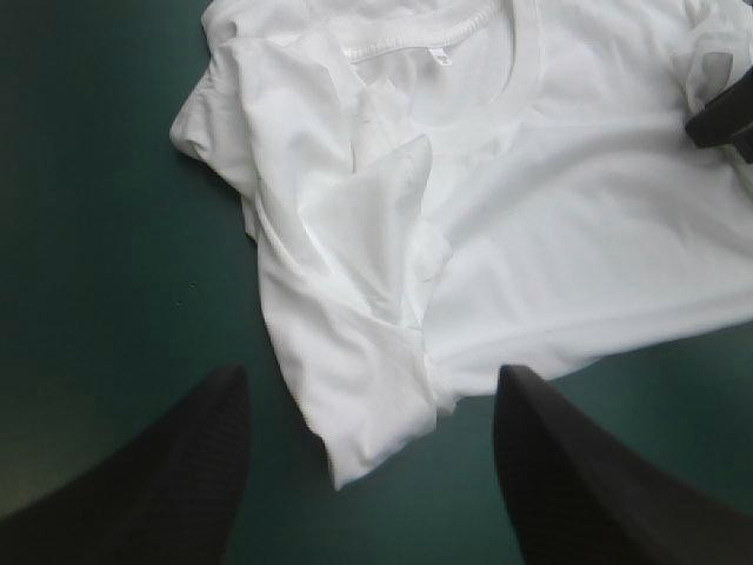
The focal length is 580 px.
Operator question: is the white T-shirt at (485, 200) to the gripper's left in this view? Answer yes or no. No.
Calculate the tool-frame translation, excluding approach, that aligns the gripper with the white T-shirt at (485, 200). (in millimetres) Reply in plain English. The gripper should go 77 millimeters to the right and 34 millimeters down.
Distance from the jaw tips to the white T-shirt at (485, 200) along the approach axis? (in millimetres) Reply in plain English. Close to 278 millimeters.
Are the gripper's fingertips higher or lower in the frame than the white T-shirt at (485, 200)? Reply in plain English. In the frame, the gripper's fingertips appear lower than the white T-shirt at (485, 200).
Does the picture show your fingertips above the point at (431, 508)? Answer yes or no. Yes.
